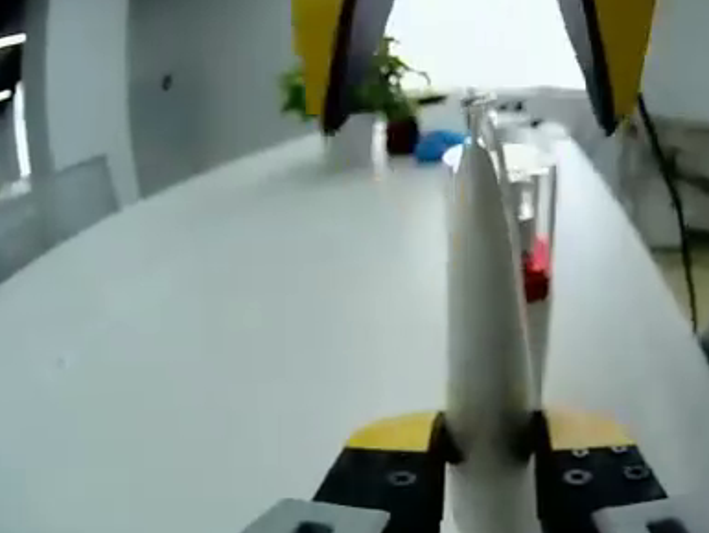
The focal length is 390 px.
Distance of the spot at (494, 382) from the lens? 7.7 centimeters.
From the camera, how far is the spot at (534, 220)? Its depth is about 12.1 centimeters.
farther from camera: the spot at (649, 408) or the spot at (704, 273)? Farther: the spot at (704, 273)
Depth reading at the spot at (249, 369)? 30.3 centimeters from the camera.
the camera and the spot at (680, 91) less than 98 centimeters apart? No
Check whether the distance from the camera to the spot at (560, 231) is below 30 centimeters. No
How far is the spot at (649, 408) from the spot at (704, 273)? Straight line: 216.9 centimeters.
